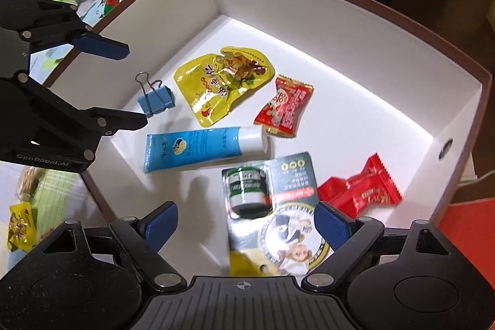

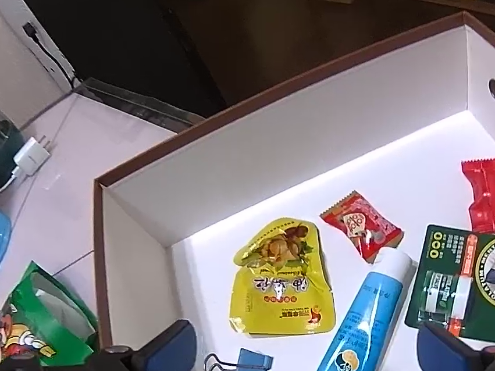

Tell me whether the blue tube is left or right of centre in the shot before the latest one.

left

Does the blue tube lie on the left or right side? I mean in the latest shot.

right

